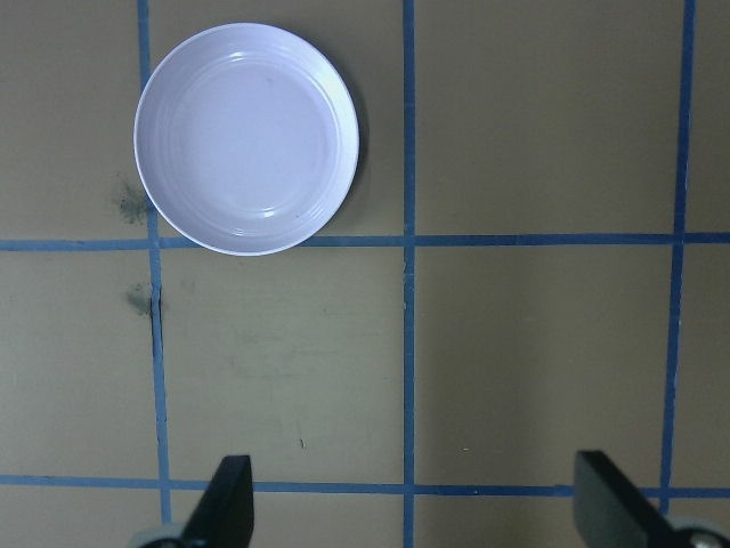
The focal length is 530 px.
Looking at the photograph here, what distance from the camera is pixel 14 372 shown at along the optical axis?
52.0cm

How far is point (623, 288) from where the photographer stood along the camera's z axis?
1.575 ft

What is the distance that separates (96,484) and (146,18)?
453mm

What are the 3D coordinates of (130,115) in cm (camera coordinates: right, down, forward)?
(-22.4, -14.4, 48.9)

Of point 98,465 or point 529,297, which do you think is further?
point 98,465

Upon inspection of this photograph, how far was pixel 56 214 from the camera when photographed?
1.647ft

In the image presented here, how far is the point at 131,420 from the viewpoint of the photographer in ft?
1.70

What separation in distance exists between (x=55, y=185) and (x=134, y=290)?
0.12m

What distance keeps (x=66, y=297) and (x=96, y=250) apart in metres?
0.06

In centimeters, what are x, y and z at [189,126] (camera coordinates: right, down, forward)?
(-16.6, -13.3, 48.3)

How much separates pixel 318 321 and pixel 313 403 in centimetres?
8.0

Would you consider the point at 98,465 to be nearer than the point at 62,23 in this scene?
No

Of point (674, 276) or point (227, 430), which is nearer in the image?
point (674, 276)

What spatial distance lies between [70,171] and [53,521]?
0.35m

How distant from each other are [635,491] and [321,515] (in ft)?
1.48

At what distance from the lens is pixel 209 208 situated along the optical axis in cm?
49.0

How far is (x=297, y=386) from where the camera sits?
506mm

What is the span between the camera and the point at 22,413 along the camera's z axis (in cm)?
52.4

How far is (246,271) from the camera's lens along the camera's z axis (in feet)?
1.63

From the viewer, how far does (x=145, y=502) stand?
526mm

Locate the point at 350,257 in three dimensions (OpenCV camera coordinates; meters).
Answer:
(-0.019, -0.012, 0.491)
